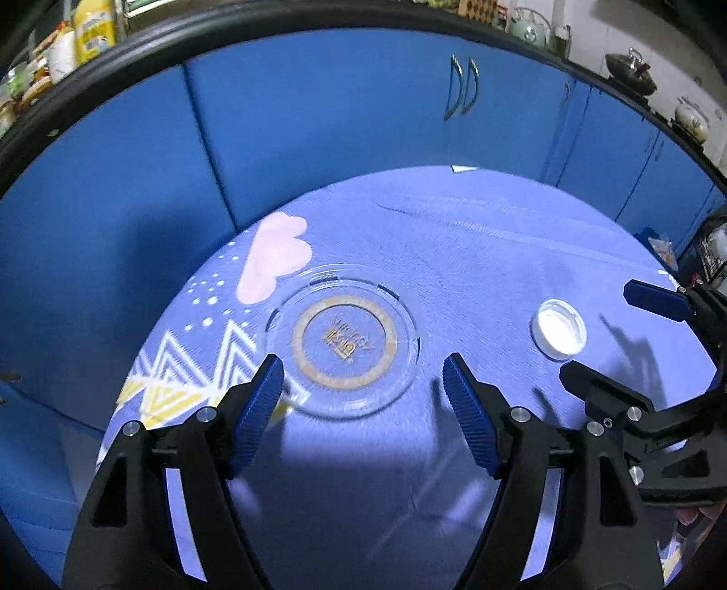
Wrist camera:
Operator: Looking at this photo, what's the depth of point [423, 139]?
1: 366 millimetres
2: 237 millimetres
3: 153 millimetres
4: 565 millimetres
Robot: 1
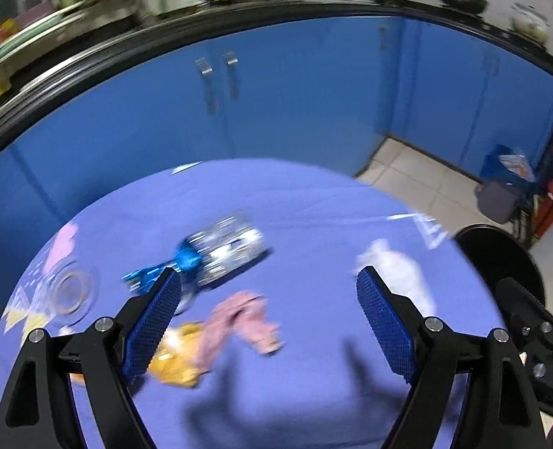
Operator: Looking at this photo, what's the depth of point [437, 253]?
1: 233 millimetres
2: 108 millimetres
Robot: 1
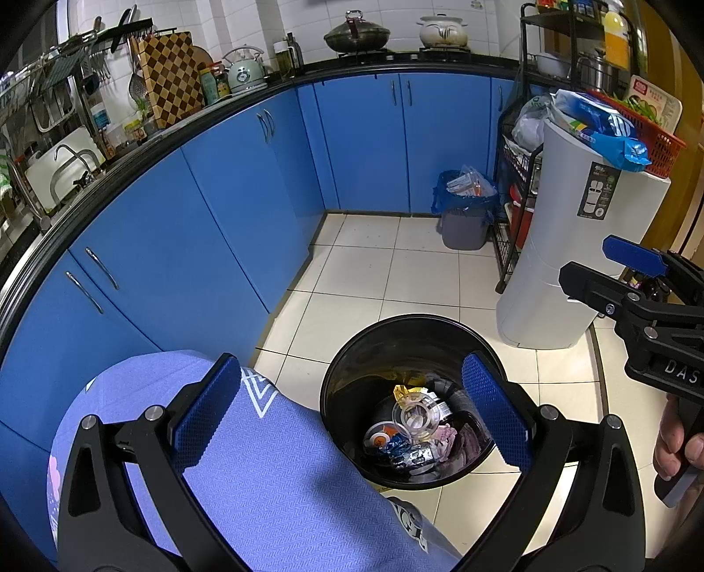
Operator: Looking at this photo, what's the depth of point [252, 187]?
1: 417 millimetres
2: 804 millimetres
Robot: 2
